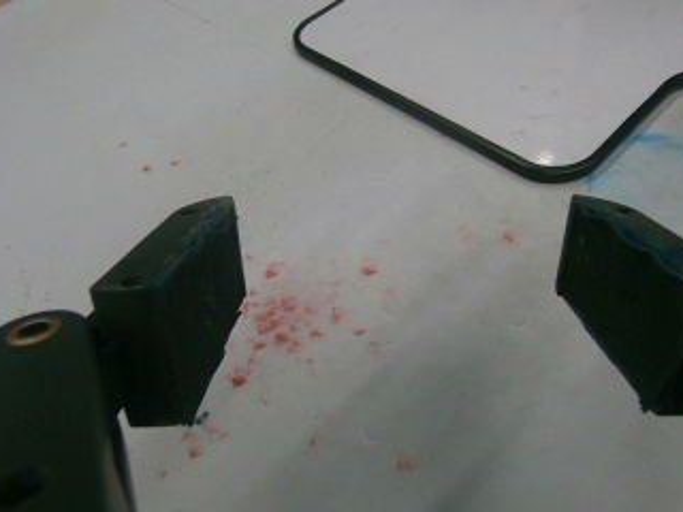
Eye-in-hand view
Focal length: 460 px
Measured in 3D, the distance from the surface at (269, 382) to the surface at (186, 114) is 0.139 m.
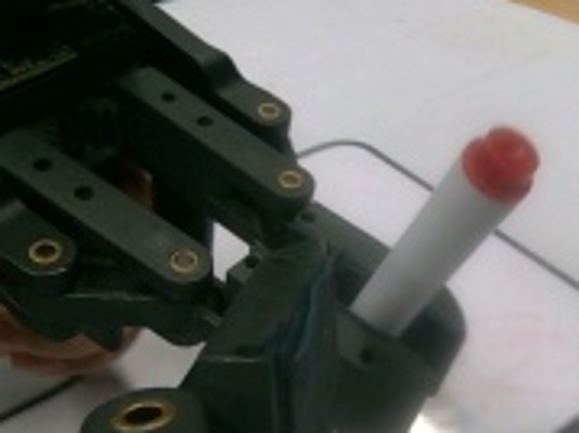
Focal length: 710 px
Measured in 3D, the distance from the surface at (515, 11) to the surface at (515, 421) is 0.373 m.
